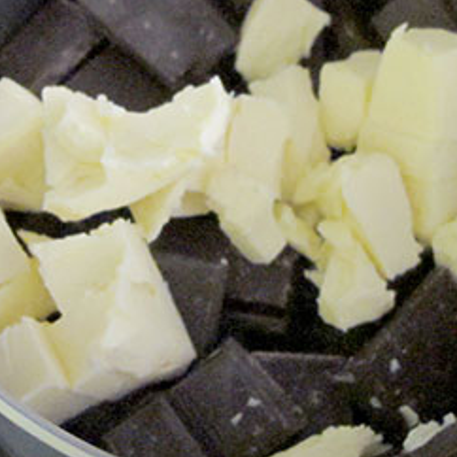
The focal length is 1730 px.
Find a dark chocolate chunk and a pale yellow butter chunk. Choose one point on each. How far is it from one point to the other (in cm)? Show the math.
Dark chocolate chunk: pixel (425, 355), depth ≈ 36.4 cm
Pale yellow butter chunk: pixel (127, 146), depth ≈ 36.9 cm
Difference in the image plane ≈ 7.7 cm
Depth difference = 36.9 − 36.4 = 0.5 cm
Total distance = √(difference in the image plane² + depth difference²) = √(7.7² + 0.5²) = 7.7 cm
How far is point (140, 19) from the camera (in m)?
0.40
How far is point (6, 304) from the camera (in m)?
0.37
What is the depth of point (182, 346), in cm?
36.1
